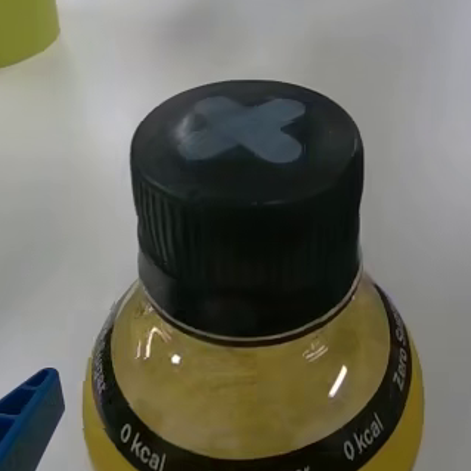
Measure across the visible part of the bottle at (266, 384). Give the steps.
Real size ≈ 5.8 cm
Opposite edges: (84, 384), (421, 384)
Size in pixels = 421 − 84 = 337 px
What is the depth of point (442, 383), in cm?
28.5
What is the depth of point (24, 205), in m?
0.385
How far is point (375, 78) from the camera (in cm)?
51.9
